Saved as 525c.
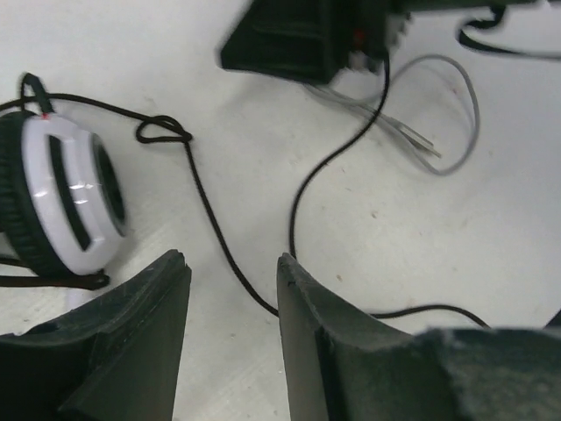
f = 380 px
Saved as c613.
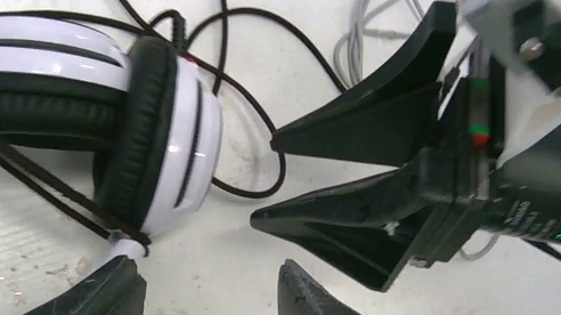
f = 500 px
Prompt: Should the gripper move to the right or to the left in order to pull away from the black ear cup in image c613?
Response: right

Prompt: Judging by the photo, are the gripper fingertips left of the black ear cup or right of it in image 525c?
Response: right

